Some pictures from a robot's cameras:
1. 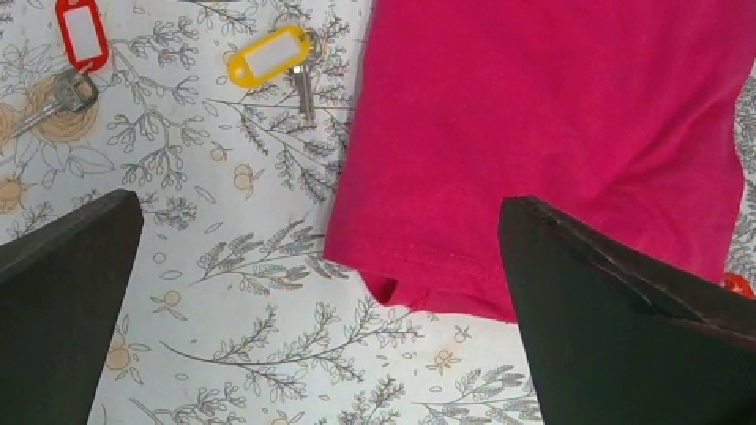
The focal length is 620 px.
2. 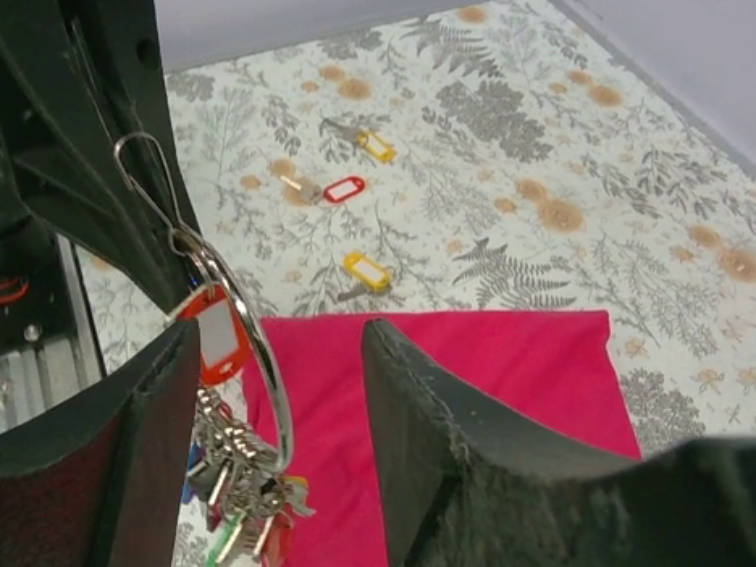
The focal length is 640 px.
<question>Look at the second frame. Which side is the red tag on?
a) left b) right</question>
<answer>a</answer>
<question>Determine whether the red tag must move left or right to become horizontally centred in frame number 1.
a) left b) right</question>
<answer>b</answer>
